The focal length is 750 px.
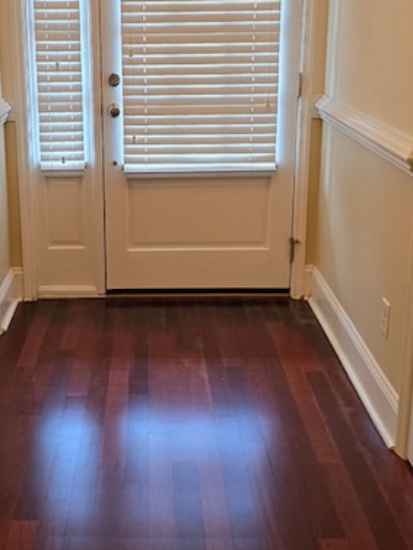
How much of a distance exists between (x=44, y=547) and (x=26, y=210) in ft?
6.36

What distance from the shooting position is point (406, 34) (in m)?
2.40

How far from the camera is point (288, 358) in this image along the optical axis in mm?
3181

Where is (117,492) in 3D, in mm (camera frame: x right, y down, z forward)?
(-269, 648, 2259)

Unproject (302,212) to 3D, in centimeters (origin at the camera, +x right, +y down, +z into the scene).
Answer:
(46, -31, 368)

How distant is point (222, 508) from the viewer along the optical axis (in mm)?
2211

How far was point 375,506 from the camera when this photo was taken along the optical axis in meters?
2.25

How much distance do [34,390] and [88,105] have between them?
55.3 inches

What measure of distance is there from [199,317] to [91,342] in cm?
56

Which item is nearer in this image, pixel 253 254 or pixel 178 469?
pixel 178 469

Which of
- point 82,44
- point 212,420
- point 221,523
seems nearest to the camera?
point 221,523

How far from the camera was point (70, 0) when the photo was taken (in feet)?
11.0

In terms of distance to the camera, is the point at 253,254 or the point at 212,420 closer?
the point at 212,420

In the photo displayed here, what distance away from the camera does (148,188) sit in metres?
3.65

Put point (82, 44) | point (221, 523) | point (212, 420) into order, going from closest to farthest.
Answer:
1. point (221, 523)
2. point (212, 420)
3. point (82, 44)

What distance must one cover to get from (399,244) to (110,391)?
119 centimetres

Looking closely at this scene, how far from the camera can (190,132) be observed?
3561 mm

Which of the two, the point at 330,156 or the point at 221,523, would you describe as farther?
the point at 330,156

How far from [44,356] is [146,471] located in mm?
956

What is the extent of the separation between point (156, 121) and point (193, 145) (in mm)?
208

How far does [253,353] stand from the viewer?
3212 millimetres

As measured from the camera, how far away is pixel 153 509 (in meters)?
2.19

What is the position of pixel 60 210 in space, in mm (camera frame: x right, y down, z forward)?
(-724, -319, 3653)
